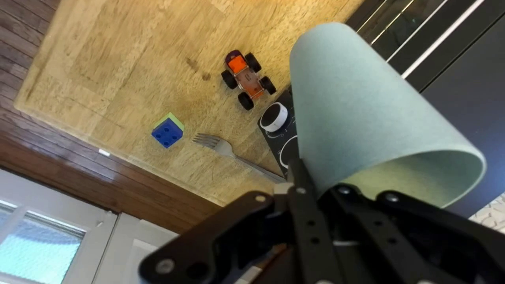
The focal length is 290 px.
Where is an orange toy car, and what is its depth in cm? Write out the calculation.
Location: (239, 76)
Edges: (228, 53), (258, 96)
Size in the image = sqrt((258 - 228)^2 + (96 - 53)^2) = 52 px
Physical size ≈ 7.5 cm
Depth = focal length * physical size / size in the image = 290 * 7.5 / 52 = 41.8 cm
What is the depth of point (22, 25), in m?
1.17
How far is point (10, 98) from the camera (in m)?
1.29
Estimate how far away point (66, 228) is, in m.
1.50
